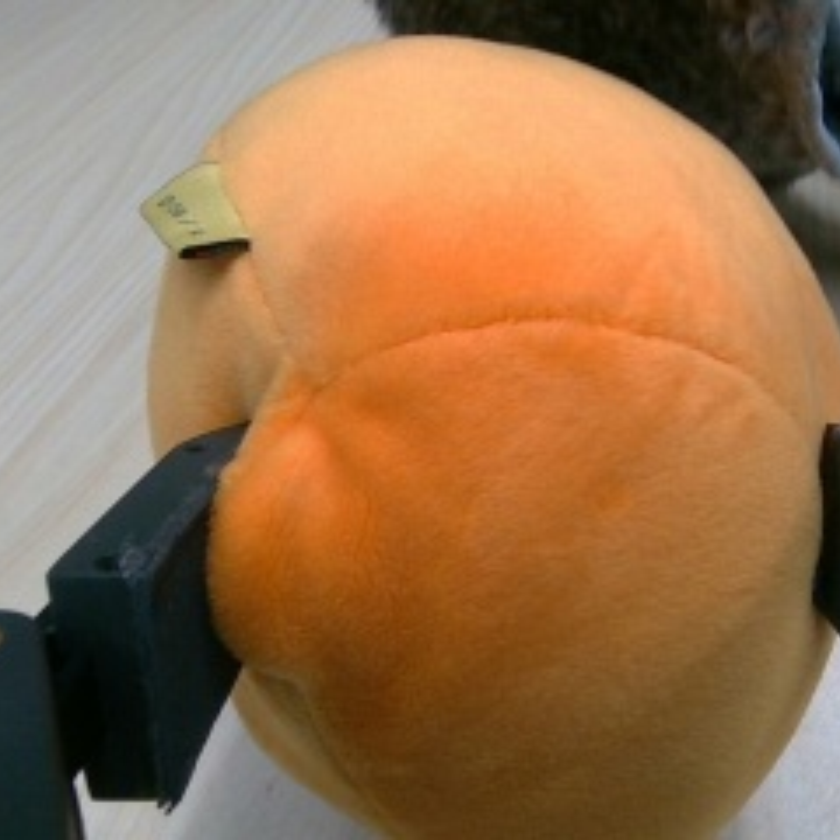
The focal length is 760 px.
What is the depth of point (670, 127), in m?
0.088
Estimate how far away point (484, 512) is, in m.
0.070
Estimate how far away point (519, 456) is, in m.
0.071
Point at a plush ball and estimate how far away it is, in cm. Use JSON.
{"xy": [505, 456], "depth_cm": 7.1}
